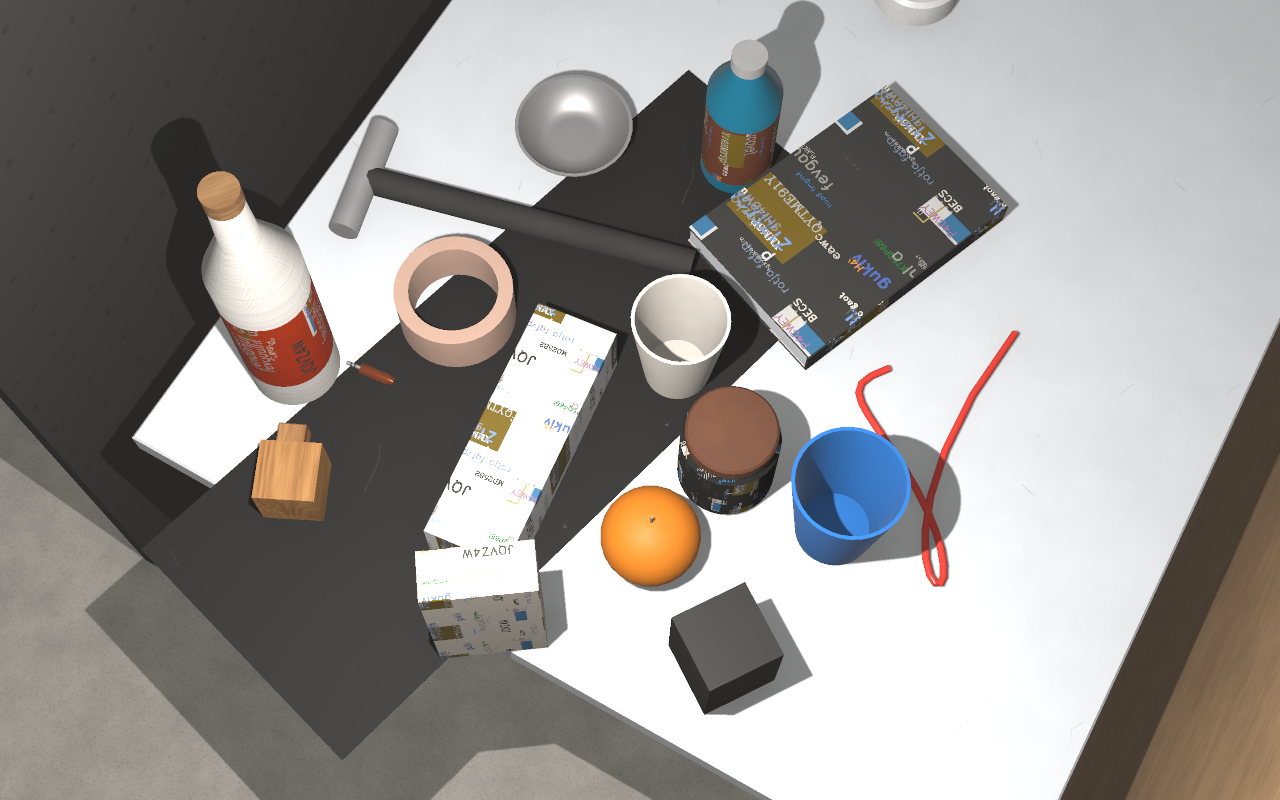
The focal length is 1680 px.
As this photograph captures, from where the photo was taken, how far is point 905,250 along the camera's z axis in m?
1.46

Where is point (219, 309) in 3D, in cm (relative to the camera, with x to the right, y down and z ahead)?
(-31.9, -6.9, 127.5)

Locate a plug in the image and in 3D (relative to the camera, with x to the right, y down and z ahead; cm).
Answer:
[373,373], at (-22.7, -2.3, 142.7)

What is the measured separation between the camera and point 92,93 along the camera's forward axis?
139.3 centimetres

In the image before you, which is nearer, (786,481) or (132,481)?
(786,481)

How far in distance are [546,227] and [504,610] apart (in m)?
0.39

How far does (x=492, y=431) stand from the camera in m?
1.35

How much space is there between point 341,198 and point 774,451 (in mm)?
456

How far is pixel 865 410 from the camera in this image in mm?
1424

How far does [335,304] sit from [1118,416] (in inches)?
26.81

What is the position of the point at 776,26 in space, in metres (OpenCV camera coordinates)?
(0.128, -0.351, 1.577)

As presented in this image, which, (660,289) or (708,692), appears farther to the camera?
(660,289)

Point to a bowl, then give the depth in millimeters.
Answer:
[573,125], 1527 millimeters

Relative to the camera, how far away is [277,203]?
1.81 meters

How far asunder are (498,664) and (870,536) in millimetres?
792

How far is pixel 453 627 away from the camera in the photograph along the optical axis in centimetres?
125.9

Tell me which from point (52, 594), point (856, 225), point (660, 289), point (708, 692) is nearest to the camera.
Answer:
point (708, 692)

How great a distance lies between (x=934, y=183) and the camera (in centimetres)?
148.4

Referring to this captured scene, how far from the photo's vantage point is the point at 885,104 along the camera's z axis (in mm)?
1515
